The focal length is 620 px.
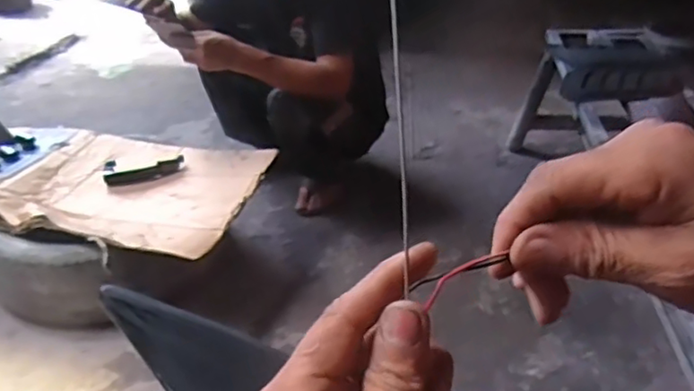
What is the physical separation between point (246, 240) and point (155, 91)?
3.533ft

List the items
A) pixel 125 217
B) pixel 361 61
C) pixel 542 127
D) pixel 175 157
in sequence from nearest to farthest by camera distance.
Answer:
pixel 125 217 < pixel 175 157 < pixel 361 61 < pixel 542 127

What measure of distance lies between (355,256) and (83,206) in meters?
0.624

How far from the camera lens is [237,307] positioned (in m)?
1.395

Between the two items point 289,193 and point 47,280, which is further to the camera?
point 289,193

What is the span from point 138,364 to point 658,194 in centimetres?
113.0

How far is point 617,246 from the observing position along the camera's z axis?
242 mm

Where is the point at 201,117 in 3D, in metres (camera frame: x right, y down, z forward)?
(-0.557, -0.296, 2.363)

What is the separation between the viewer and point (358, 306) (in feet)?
0.803

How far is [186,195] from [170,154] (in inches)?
7.75

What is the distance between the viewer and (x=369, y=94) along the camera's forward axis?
1669mm

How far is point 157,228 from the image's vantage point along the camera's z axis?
127.7cm

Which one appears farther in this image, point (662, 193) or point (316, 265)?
point (316, 265)

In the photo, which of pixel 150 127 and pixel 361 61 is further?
pixel 150 127

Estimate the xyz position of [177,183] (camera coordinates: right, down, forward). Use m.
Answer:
(-0.389, -0.028, 1.418)

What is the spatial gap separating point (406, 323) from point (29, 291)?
1.168 metres

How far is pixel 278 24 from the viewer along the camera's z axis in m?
1.500

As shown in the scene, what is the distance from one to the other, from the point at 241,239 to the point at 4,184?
0.554 metres

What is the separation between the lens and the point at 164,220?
1315mm

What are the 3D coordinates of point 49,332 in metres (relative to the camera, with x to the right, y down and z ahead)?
(-0.594, 0.273, 1.236)

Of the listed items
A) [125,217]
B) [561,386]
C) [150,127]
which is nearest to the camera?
[561,386]

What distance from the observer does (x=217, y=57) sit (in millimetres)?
1305

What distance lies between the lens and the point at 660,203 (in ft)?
0.753
